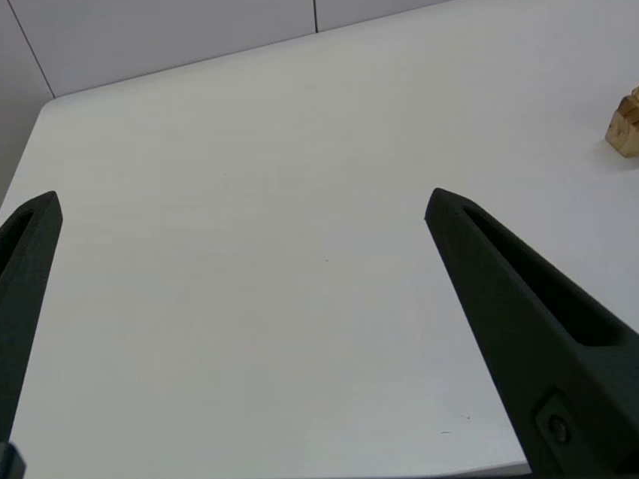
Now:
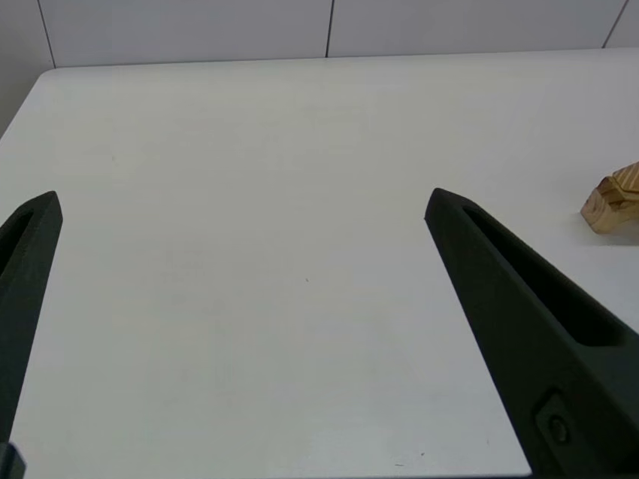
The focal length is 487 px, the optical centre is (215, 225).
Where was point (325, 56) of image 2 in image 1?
[317, 30]
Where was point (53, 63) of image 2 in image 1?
[52, 93]
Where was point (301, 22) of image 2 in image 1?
[283, 3]
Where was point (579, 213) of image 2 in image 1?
[604, 140]
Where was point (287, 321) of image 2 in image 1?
[312, 305]
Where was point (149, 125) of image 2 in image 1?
[151, 136]
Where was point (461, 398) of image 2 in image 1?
hidden
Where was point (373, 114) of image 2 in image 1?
[371, 80]
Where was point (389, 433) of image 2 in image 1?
[431, 401]
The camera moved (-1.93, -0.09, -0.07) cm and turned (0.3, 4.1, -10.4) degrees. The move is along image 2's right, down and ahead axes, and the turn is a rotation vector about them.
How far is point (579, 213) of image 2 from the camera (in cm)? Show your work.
Same point in image 1: (604, 140)
Lens distortion: small
Without the rotation = (604, 140) rotated by (-0.3, -4.1, 10.4) degrees = (558, 212)
Parallax in x = 558 − 579 = -21 px
Pixels from centre = 558 − 215 = 343 px
Depth = (focal length × move right − pixels from centre × move ahead) / parallax = (487 × (-1.93) − 343 × (-0.07)) / (-21) = (-939.91 − (-24.01)) / (-21) = -915.9 / (-21) = 43.6 cm
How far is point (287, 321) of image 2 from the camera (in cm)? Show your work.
Same point in image 1: (312, 305)
Lens distortion: small
Without the rotation = (312, 305) rotated by (-0.3, -4.1, 10.4) degrees = (260, 320)
Parallax in x = 260 − 287 = -27 px
Pixels from centre = 260 − 215 = 45 px
Depth = (focal length × move right − pixels from centre × move ahead) / parallax = (487 × (-1.93) − 45 × (-0.07)) / (-27) = (-939.91 − (-3.15)) / (-27) = -936.76 / (-27) = 34.7 cm
